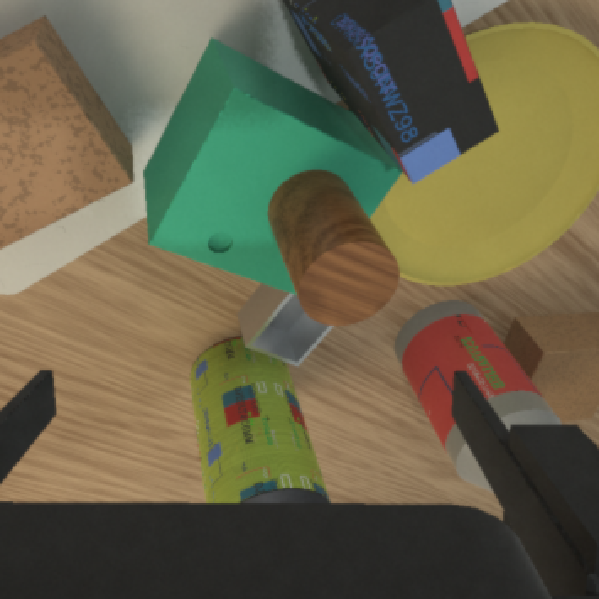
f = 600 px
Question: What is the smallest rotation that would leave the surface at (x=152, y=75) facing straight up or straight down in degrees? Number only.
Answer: 0

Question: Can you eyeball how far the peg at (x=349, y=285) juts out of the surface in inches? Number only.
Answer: 2.2

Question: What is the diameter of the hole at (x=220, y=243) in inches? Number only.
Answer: 0.4

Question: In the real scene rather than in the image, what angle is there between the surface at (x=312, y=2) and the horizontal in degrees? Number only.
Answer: 90

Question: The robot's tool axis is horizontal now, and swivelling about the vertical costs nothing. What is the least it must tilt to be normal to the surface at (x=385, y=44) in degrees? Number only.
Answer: 90

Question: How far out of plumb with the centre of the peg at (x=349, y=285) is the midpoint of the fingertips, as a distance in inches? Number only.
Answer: 1.9

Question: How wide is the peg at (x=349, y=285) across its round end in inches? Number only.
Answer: 1.5

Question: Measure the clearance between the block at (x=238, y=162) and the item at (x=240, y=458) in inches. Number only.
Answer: 3.3

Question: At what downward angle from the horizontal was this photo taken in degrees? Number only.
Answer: 48

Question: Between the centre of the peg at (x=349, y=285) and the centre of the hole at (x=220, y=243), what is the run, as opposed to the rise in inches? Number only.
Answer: 1.7

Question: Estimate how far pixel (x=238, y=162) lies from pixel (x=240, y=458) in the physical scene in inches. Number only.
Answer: 6.4

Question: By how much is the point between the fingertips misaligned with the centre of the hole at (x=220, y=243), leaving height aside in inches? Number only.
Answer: 0.9

